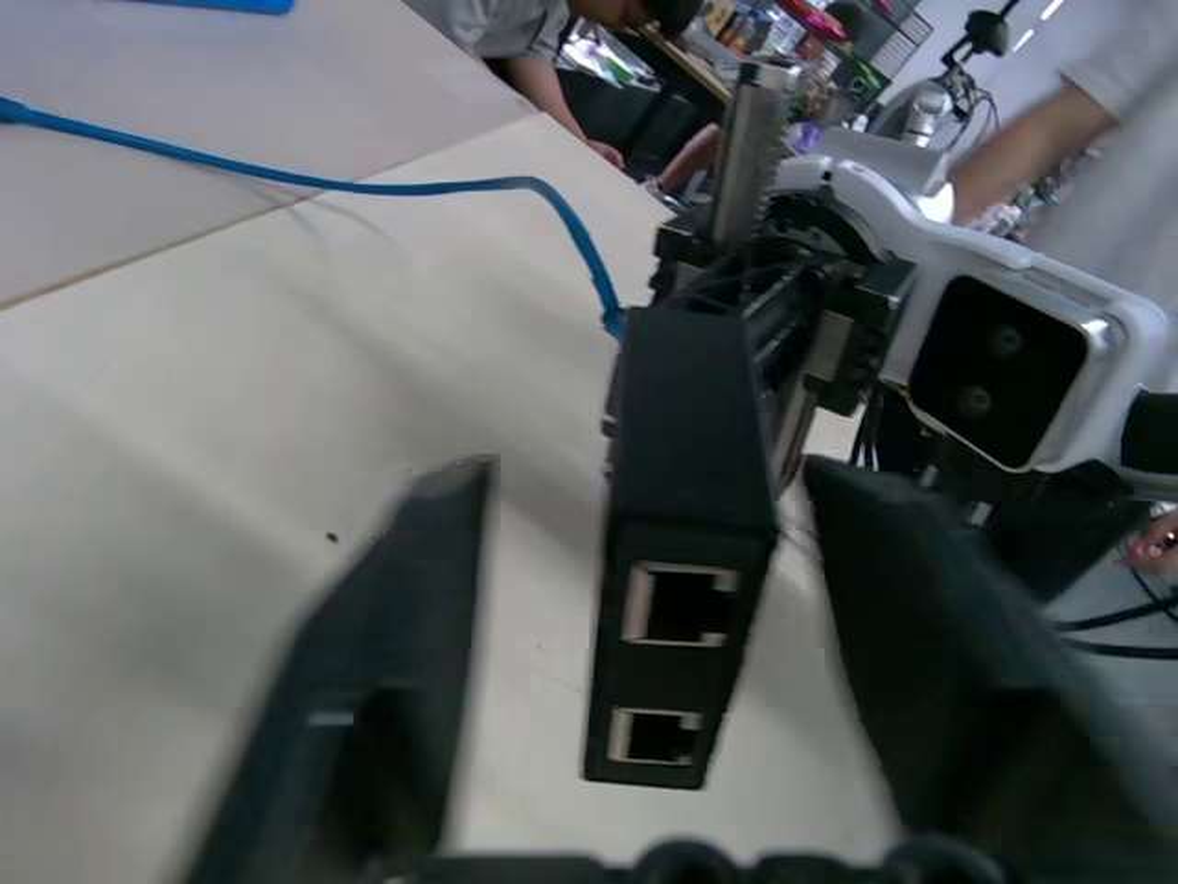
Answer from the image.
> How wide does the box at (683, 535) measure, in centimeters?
The physical width of the box at (683, 535) comes out to 1.8 centimeters.
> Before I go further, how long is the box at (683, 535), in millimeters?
Based on the photo, the length of the box at (683, 535) is estimated at 69 millimeters.
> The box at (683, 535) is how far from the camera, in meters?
In this image, the depth of the box at (683, 535) is roughly 0.079 meters.
